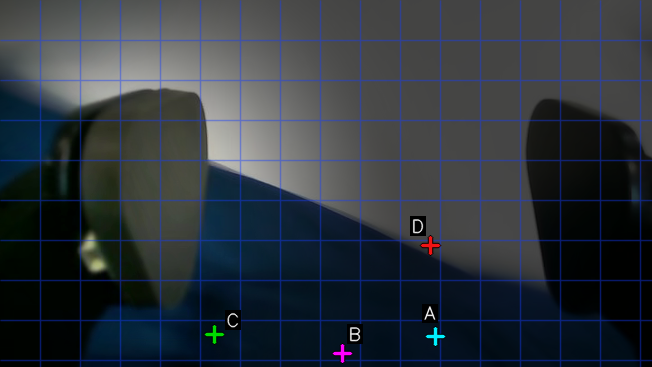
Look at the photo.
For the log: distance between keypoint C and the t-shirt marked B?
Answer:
I'd say 2.8 inches.
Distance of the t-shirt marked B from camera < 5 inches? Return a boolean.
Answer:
false
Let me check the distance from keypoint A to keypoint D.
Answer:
Around 2.0 inches.
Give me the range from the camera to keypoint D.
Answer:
It's about 11.3 inches away.
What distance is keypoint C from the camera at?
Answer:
Estimated at 11.1 inches.
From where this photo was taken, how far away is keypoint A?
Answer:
10.7 inches from the camera.
